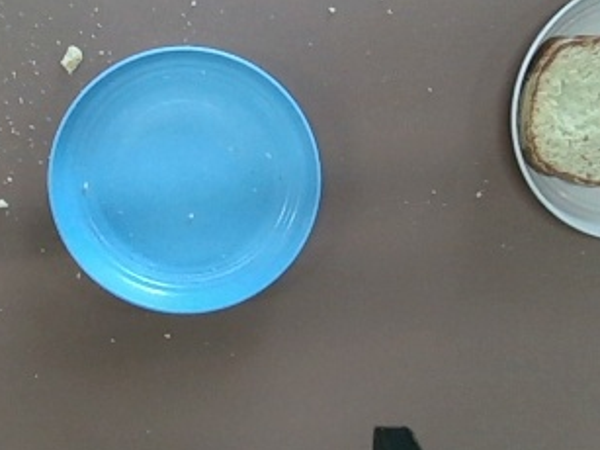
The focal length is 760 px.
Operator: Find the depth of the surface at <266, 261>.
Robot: 23 in
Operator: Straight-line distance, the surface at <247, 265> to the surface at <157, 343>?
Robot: 4 in
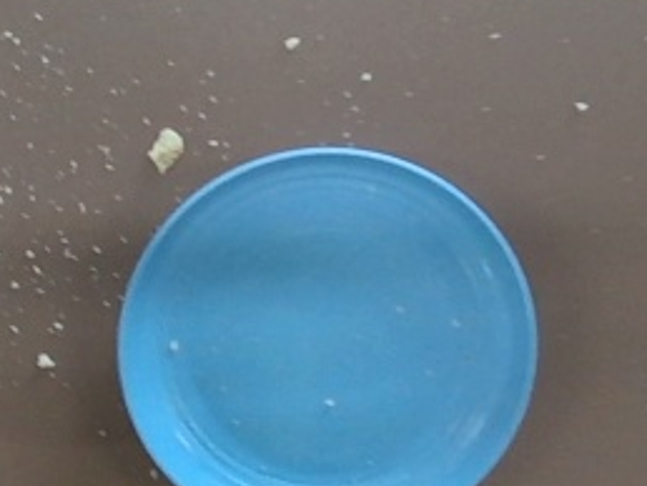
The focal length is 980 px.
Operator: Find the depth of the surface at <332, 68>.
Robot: 18 in
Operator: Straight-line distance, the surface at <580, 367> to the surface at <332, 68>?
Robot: 8 in
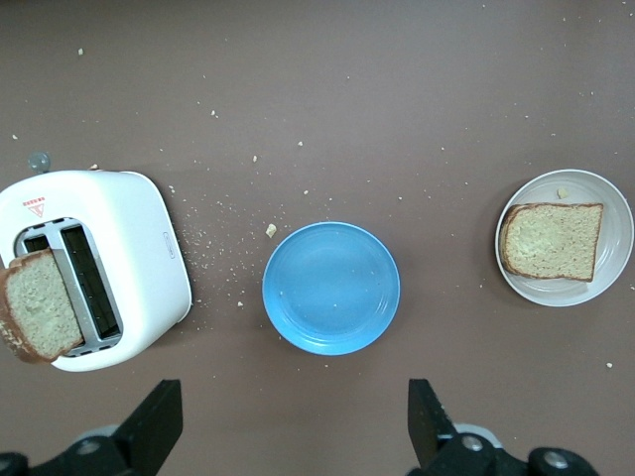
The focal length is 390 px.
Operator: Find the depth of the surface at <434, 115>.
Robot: 21 in
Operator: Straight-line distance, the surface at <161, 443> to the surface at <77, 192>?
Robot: 14 in
